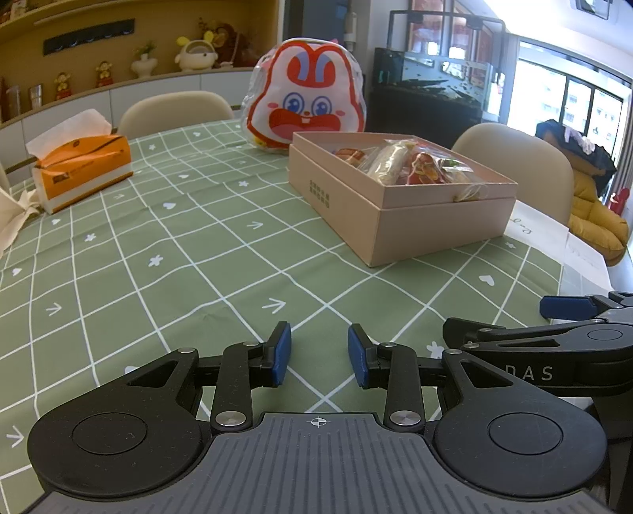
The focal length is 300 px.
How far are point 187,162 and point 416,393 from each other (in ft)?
1.575

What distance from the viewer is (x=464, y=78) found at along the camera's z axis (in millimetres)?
1654

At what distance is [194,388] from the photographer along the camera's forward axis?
83 millimetres

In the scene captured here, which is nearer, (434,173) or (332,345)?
(332,345)

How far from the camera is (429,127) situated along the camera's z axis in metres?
1.878

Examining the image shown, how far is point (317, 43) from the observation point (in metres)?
0.406

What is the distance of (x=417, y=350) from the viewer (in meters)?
0.166

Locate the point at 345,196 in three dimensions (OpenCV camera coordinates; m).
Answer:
(0.024, -0.055, 0.247)

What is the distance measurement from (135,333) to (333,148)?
0.314 meters

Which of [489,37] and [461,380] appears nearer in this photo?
[461,380]

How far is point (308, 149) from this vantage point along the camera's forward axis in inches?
11.86

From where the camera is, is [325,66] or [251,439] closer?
[251,439]

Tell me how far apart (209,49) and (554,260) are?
1.562 m

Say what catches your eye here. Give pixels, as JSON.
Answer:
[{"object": "yellow armchair", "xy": [593, 221]}]

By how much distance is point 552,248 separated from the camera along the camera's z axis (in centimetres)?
29.4

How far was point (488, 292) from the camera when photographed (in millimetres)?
214

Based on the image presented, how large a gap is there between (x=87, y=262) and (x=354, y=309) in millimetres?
237

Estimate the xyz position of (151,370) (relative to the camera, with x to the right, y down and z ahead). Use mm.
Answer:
(-51, 34, 77)
